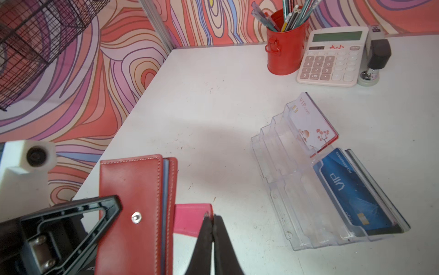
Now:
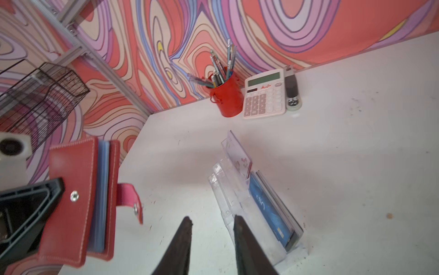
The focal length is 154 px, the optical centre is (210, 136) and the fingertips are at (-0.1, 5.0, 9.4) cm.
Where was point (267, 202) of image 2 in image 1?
[355, 185]
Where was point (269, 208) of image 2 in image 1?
[354, 192]
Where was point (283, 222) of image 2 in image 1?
[381, 212]
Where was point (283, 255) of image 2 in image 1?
[346, 236]
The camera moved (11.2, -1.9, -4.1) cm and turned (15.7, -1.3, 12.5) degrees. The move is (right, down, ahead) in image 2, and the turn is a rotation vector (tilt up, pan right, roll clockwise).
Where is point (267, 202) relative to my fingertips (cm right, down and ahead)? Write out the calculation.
Same point in image 1: (355, 185)
Lens distortion: small
Without the rotation = (355, 185) rotated by (-15.7, 1.3, -12.5) degrees = (391, 199)
Disparity in x = 391 - 267 = 124 px
Pixels from centre = 391 - 210 = 181 px
Depth = (focal length × move right - pixels from centre × move ahead) / disparity = (154 × 11.2 - 181 × (-4.1)) / 124 = (1724.8 - (-742.1)) / 124 = 2466.9 / 124 = 19.9 cm
Right of the camera ≈ 7.3 cm
Down from the camera ≈ 7.9 cm
Offset = (right, down, depth) - fingertips = (7.3, 7.9, 19.9) - (-0.1, 5.0, 9.4) = (7.4, 2.9, 10.5) cm
Is that point where the fingertips would close? no
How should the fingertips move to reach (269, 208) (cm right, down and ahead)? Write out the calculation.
Same point in image 1: (354, 192)
Lens distortion: small
Without the rotation = (354, 192) rotated by (-15.7, 1.3, -12.5) degrees = (394, 208)
Disparity in x = 394 - 269 = 125 px
Pixels from centre = 394 - 210 = 184 px
Depth = (focal length × move right - pixels from centre × move ahead) / disparity = (154 × 11.2 - 184 × (-4.1)) / 125 = (1724.8 - (-754.4)) / 125 = 2479.2 / 125 = 19.8 cm
Right of the camera ≈ 7.6 cm
Down from the camera ≈ 8.7 cm
Offset = (right, down, depth) - fingertips = (7.6, 8.7, 19.8) - (-0.1, 5.0, 9.4) = (7.7, 3.7, 10.4) cm
Is that point where the fingertips would close? no
